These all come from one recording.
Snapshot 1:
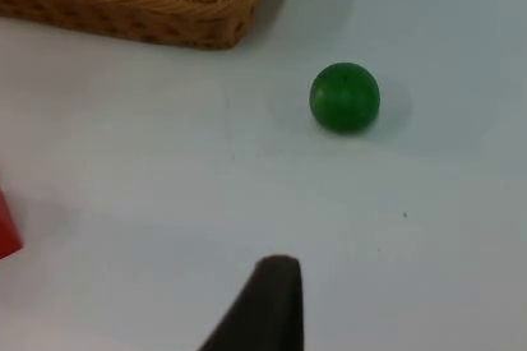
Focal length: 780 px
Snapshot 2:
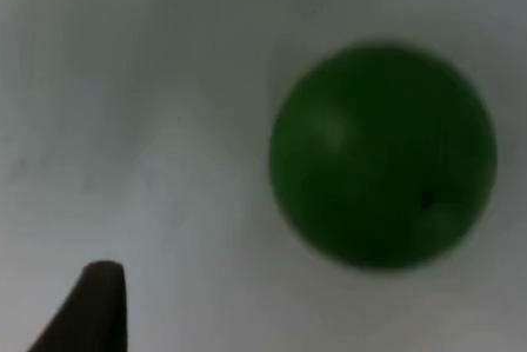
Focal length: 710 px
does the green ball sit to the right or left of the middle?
right
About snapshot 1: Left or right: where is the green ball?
right
